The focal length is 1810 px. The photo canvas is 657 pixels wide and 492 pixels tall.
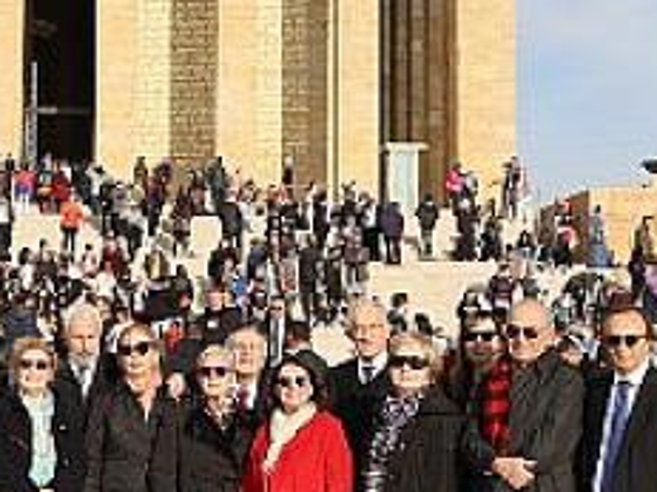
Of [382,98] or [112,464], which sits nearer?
[112,464]

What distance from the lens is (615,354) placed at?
21.1ft

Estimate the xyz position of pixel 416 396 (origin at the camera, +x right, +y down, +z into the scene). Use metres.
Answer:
(0.32, 0.56, 6.75)

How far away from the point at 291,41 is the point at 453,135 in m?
4.27

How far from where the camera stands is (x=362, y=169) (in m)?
33.5

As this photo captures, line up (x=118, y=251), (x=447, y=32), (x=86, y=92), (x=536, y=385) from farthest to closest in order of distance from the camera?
(x=86, y=92) → (x=447, y=32) → (x=118, y=251) → (x=536, y=385)

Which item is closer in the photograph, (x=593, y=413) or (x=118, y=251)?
(x=593, y=413)

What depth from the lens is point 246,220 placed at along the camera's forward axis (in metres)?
25.9

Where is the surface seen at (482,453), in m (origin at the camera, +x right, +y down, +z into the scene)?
(0.54, 0.74, 6.52)

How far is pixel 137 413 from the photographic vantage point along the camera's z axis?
709 centimetres

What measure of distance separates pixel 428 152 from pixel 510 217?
5.44 metres

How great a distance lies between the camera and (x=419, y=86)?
119 feet

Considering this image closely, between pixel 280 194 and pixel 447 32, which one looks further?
pixel 447 32

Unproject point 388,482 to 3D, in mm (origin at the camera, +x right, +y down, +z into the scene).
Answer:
(217, 868, 6691)

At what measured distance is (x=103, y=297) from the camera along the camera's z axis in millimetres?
19856

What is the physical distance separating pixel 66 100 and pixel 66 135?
2.63 meters

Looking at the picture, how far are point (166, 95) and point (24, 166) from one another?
5269mm

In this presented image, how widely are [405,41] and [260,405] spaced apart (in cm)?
3079

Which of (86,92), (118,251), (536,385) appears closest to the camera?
(536,385)

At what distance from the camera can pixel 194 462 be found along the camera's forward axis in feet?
23.0

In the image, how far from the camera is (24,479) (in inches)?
274

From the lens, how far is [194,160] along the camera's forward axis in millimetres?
34339

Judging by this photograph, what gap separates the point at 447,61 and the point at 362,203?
8.06 meters
